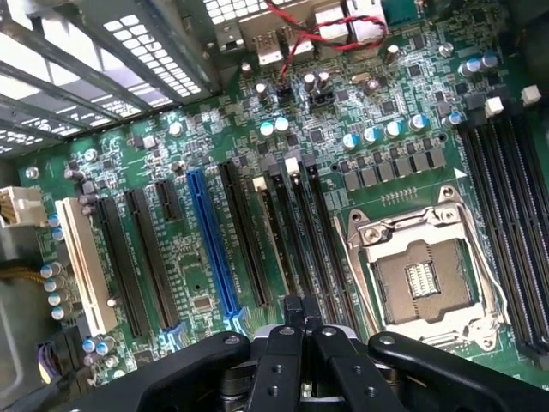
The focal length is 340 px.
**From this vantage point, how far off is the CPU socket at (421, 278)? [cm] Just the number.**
20.2

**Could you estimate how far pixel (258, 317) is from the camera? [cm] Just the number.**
21.1

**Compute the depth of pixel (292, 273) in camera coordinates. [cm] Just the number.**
20.6

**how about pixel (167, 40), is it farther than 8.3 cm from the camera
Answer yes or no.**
yes

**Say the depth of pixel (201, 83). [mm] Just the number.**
186

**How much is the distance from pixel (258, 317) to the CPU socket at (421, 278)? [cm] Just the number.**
10.2

